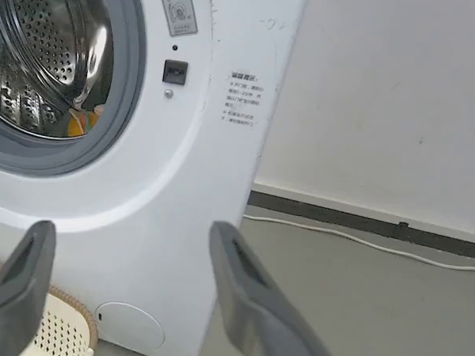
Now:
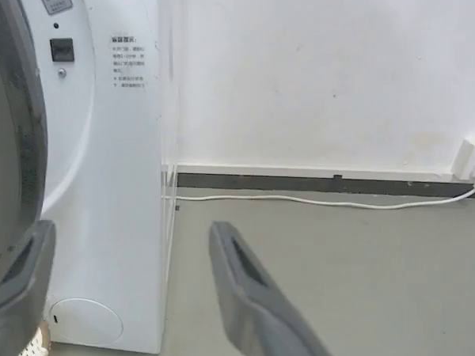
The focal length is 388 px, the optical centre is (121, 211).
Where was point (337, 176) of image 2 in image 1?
[403, 223]
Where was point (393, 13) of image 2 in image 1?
out of view
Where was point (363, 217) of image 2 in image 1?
[422, 272]
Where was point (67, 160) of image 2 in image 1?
[152, 176]
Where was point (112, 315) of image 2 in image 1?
[156, 326]
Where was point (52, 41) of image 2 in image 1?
[167, 62]
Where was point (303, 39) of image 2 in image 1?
[402, 79]
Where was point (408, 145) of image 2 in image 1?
out of view
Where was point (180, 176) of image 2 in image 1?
hidden
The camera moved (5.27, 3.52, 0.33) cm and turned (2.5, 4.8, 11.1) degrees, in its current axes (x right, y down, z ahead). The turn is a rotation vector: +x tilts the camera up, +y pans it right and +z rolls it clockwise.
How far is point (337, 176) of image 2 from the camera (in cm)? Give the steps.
In image 1: (403, 223)
Lens distortion: too large to triangulate
Depth by eye ≈ 94.3 cm
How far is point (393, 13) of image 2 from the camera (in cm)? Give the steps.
In image 1: out of view, so can't triangulate
Depth by eye ≈ 74.4 cm
